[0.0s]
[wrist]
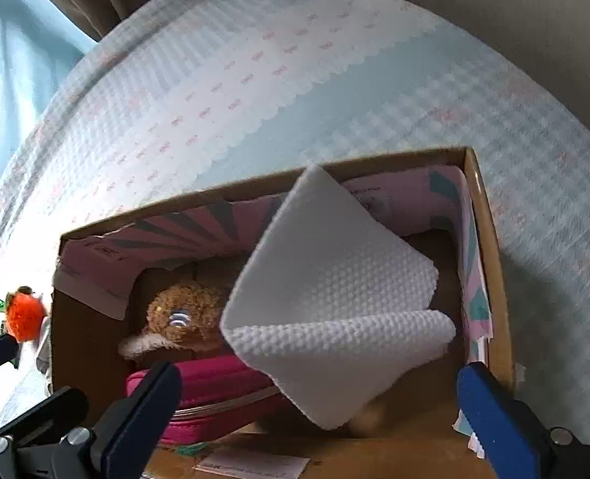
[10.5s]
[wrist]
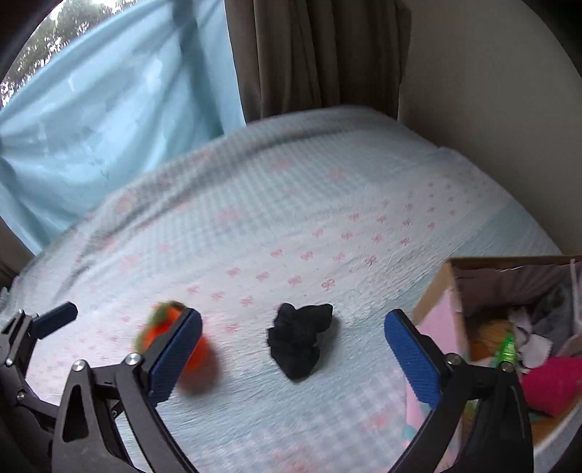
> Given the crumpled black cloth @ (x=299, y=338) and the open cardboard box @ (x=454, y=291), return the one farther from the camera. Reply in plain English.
I think the crumpled black cloth.
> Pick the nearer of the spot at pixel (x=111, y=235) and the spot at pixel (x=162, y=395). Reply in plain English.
Going with the spot at pixel (x=162, y=395).
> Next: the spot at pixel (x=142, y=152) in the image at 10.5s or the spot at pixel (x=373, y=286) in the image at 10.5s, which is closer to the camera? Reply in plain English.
That's the spot at pixel (x=373, y=286) in the image at 10.5s.
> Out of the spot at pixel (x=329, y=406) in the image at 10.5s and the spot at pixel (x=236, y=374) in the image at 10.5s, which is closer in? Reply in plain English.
The spot at pixel (x=329, y=406) in the image at 10.5s is the nearer one.
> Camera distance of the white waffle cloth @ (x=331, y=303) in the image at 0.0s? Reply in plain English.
The camera is 15.6cm from the white waffle cloth @ (x=331, y=303) in the image at 0.0s.
